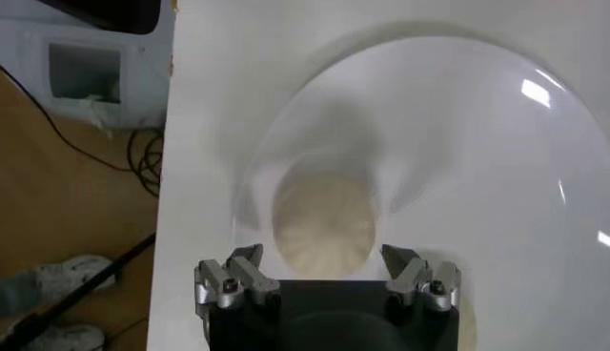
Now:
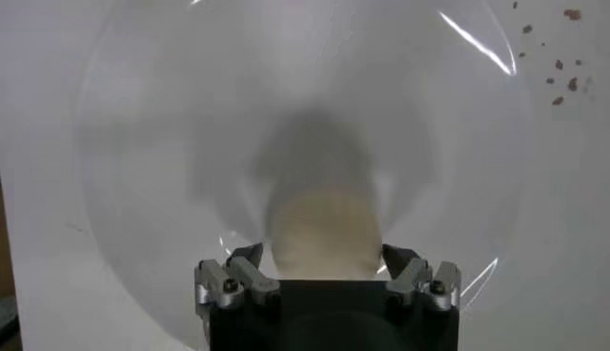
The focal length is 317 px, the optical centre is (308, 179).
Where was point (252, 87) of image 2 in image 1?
[379, 173]
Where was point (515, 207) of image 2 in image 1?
[596, 323]
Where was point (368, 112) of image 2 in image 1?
[475, 212]
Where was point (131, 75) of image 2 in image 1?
[286, 150]
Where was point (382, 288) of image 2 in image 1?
on the gripper
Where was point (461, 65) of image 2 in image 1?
[569, 187]
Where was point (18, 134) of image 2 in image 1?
[179, 179]
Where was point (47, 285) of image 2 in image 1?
[173, 308]
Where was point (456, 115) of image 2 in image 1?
[554, 229]
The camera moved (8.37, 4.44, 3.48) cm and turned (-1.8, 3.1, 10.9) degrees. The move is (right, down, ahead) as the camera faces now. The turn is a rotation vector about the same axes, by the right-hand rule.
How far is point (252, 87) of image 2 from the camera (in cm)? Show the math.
Same point in image 1: (379, 173)
Lens distortion: small
Corrected for the turn = (379, 173) rotated by (1.8, -3.1, -10.9) degrees = (358, 152)
Shift in x = 358 - 252 = 106 px
Pixels from centre = 358 - 308 = 50 px
Depth = (focal length * move right - pixels from centre * move ahead) / shift = (317 * 8.37 - 50 * 3.48) / 106 = (2653.29 - 174) / 106 = 2479.29 / 106 = 23.4 cm
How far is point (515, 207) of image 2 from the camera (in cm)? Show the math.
Same point in image 1: (596, 323)
Lens distortion: small
Corrected for the turn = (596, 323) rotated by (1.8, -3.1, -10.9) degrees = (583, 253)
Shift in x = 583 - 515 = 68 px
Pixels from centre = 583 - 308 = 275 px
Depth = (focal length * move right - pixels from centre * move ahead) / shift = (317 * 8.37 - 275 * 3.48) / 68 = (2653.29 - 957) / 68 = 1696.29 / 68 = 24.9 cm
